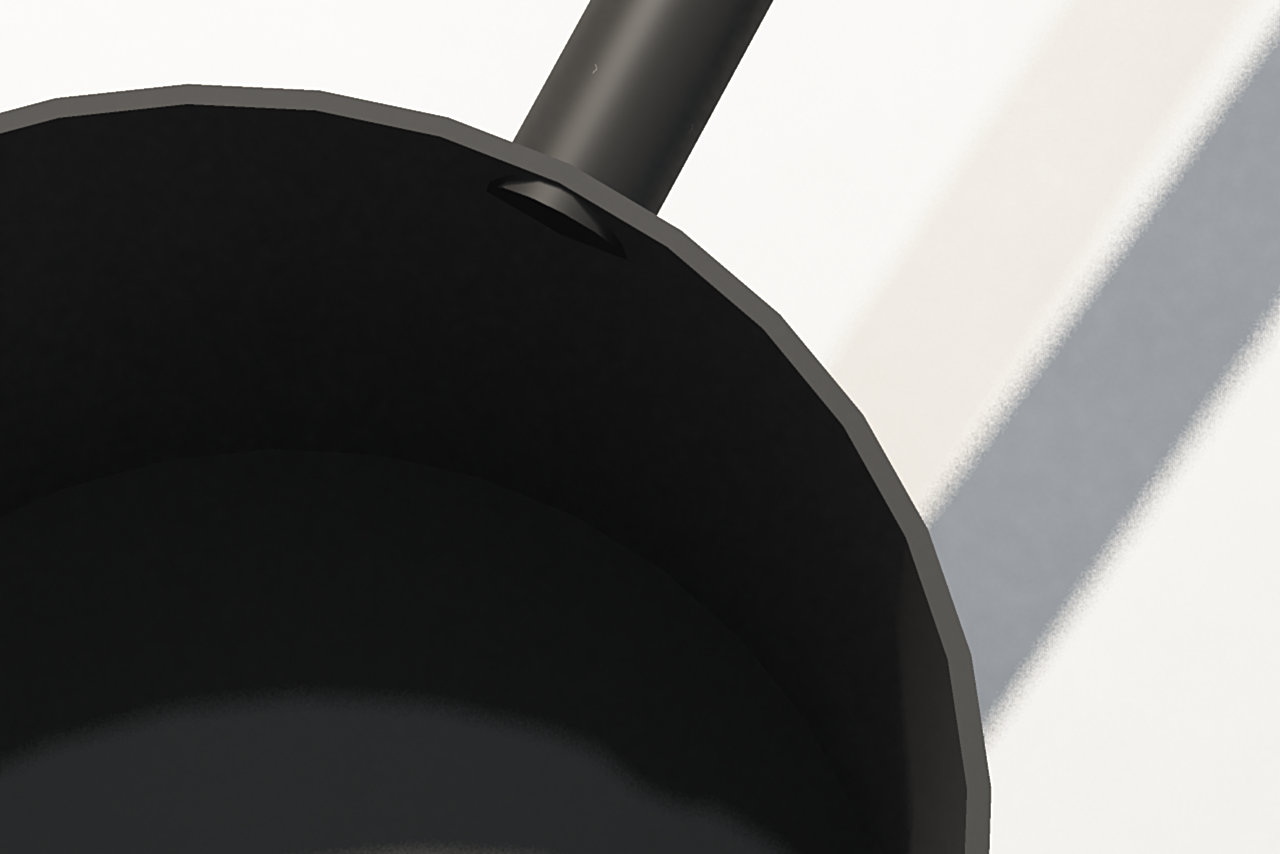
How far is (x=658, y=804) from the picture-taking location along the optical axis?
62.5 cm

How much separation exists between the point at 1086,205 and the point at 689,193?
0.208 ft

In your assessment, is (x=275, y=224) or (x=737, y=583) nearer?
(x=275, y=224)

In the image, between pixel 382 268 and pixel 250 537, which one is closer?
pixel 382 268

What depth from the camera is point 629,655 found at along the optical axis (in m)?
0.635

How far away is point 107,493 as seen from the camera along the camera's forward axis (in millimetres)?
646

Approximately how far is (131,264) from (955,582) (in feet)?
0.460

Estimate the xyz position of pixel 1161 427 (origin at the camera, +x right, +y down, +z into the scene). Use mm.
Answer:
(81, 0, 652)

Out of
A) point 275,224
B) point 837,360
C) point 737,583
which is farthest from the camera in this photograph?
point 837,360

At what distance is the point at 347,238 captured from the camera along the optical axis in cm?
58.0

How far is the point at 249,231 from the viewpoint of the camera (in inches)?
22.85

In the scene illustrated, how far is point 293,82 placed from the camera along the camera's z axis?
67.8 cm

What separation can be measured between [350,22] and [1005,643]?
0.150 meters

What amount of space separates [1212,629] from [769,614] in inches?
2.90

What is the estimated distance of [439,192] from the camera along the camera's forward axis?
1.837 ft

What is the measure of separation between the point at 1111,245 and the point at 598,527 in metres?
0.095

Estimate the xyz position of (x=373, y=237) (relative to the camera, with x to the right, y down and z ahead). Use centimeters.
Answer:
(-3.7, -2.6, 57.8)

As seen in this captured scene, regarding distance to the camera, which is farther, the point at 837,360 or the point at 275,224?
the point at 837,360

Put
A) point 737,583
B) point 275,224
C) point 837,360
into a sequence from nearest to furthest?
point 275,224 < point 737,583 < point 837,360

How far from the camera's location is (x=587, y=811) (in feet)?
2.051

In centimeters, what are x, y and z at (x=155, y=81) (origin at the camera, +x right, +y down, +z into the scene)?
(-7.9, -5.6, 67.9)

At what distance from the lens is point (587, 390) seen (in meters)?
0.597

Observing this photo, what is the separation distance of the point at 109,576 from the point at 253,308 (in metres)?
0.061
